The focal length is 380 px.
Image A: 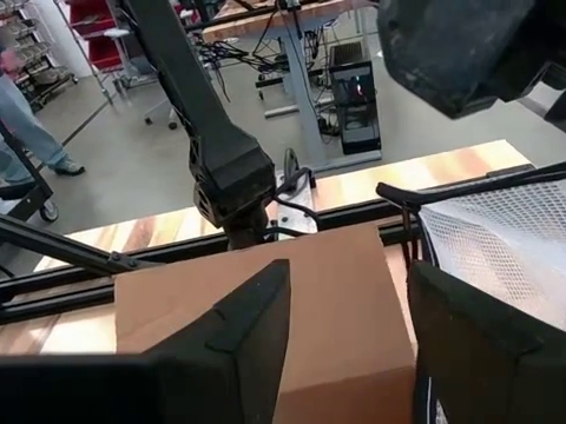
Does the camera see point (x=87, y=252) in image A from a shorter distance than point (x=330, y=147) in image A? Yes.
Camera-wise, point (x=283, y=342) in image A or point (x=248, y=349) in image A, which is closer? Point (x=248, y=349) in image A.
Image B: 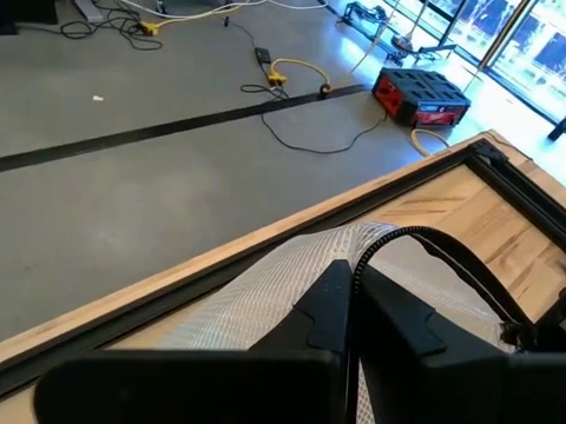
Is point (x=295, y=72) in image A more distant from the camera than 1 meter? Yes.
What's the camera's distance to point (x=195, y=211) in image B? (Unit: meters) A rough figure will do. 1.39 meters.
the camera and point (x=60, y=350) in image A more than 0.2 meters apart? Yes.
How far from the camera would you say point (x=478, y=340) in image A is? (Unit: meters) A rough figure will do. 0.07 meters.
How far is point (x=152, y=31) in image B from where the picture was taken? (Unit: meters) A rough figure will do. 2.05 meters.
